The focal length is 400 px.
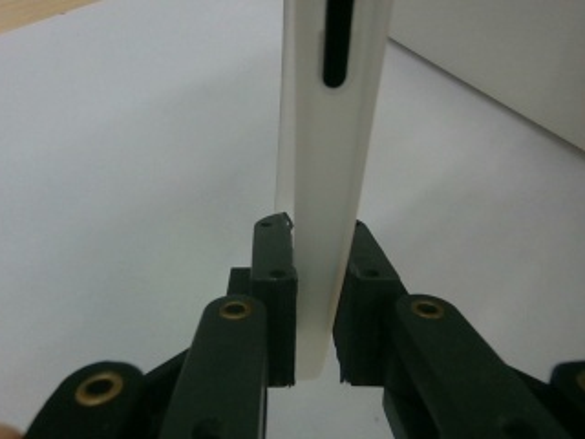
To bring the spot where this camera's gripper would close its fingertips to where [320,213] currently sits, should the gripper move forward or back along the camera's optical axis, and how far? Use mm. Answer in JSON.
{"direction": "back", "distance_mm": 39}

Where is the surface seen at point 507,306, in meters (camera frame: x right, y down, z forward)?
(0.111, 0.045, 0.209)

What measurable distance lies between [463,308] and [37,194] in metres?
0.233

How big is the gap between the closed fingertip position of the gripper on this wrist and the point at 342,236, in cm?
3.6

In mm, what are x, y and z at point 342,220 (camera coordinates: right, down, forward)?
(9, 0, 76)

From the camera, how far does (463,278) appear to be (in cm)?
21.5

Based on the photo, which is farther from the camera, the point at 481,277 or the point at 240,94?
the point at 240,94

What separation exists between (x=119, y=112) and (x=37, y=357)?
157 millimetres

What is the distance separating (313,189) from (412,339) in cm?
3.0

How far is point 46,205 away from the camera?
20.6 cm

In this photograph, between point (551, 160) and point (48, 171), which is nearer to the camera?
point (48, 171)

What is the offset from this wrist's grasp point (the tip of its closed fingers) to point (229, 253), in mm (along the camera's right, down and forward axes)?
(-37, 10, 91)

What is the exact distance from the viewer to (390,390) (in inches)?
3.09

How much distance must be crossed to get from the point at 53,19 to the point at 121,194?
0.193 m

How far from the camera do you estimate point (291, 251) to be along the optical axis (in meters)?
0.090

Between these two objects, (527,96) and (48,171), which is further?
(527,96)

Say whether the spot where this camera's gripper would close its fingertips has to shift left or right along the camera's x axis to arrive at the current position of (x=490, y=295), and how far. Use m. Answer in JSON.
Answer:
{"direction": "right", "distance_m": 0.099}

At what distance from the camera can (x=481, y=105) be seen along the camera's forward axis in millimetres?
301

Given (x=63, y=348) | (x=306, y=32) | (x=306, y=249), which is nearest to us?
(x=306, y=32)

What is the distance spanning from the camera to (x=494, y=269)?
22.0 cm

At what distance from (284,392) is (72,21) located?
0.318m

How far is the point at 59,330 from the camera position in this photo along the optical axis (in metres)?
0.171

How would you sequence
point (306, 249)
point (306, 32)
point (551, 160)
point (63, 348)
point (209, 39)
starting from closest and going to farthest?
point (306, 32)
point (306, 249)
point (63, 348)
point (551, 160)
point (209, 39)

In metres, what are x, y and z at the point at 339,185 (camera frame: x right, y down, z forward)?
(0.008, -0.006, 0.071)

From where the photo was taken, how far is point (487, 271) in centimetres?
21.9

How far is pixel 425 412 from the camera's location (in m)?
0.066

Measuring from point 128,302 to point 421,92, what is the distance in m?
0.251
